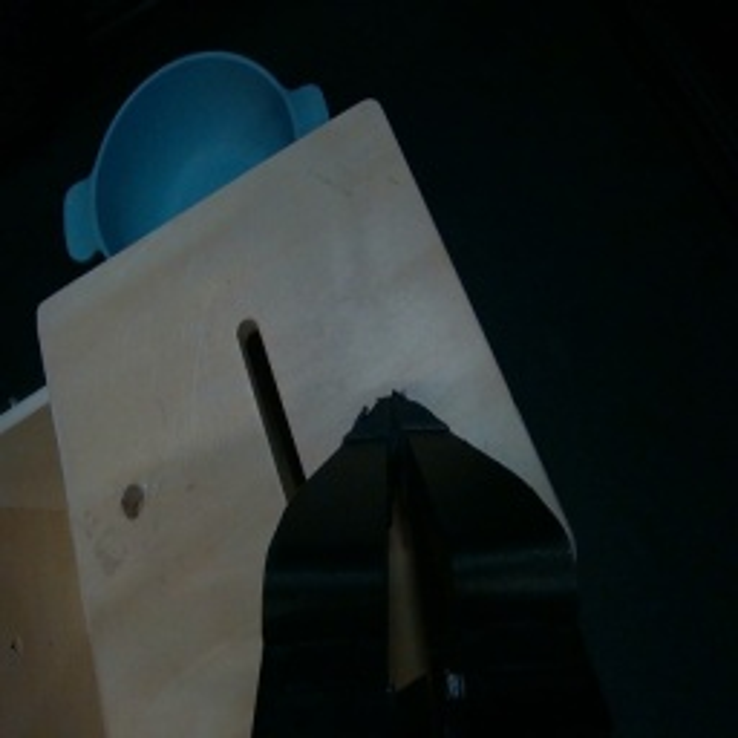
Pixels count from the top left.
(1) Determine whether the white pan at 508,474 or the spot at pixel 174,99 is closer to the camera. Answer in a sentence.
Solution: There isn't a white pan in this view.
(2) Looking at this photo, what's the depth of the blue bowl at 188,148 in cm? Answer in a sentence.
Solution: It's 28.8 centimetres away.
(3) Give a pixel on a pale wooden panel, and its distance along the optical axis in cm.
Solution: 232,494, 14.9 centimetres
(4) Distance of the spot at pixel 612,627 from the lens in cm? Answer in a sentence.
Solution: It's 21.6 centimetres away.
